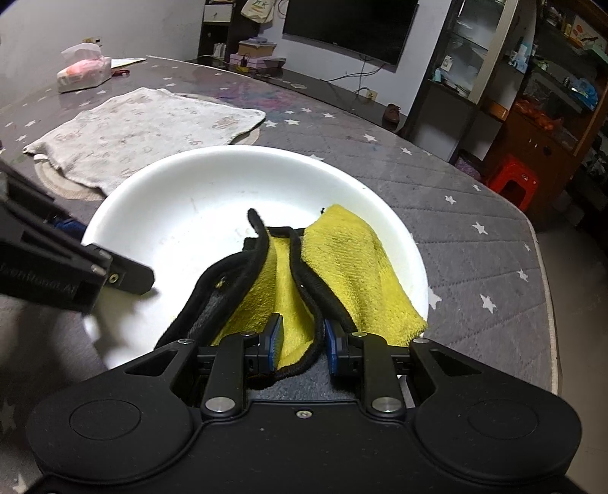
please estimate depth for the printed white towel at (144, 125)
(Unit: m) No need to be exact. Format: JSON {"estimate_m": 0.32}
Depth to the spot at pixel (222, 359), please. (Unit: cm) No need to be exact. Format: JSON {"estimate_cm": 7}
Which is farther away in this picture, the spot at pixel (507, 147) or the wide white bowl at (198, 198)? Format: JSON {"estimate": "spot at pixel (507, 147)"}
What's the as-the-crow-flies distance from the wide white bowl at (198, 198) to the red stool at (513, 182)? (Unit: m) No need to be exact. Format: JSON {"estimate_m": 1.99}
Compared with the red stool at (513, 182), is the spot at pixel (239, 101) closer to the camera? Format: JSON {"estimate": true}
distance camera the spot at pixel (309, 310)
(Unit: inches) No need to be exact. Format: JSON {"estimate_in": 5}
